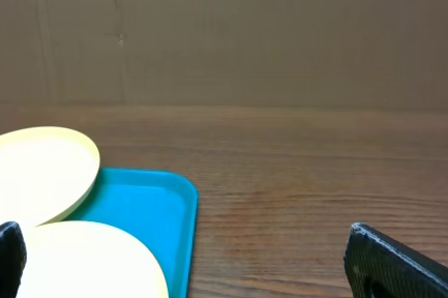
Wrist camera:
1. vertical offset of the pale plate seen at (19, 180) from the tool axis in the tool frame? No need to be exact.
down by 7 in
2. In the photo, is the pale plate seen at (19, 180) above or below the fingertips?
above
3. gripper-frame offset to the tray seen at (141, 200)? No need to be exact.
left by 2 in, down by 7 in and forward by 10 in
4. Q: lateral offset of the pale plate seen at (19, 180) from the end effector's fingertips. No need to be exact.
left by 8 in
